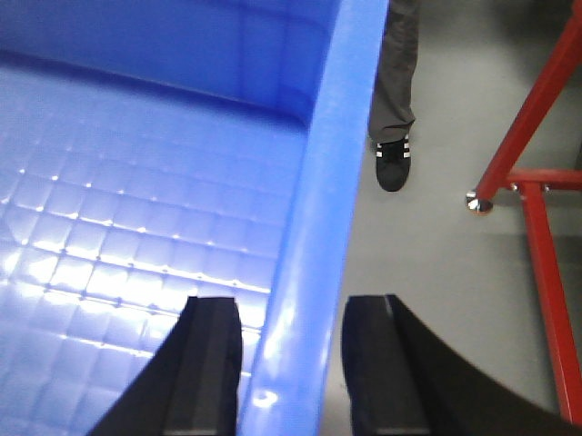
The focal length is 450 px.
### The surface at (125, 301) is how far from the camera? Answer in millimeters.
Somewhere near 269 millimeters.

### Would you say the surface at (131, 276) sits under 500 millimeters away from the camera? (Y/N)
Y

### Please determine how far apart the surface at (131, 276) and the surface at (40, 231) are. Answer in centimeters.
roughly 7.4 centimeters

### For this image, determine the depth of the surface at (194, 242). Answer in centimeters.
Estimated at 27.7 centimeters.

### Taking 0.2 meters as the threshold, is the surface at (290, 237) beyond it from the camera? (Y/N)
N

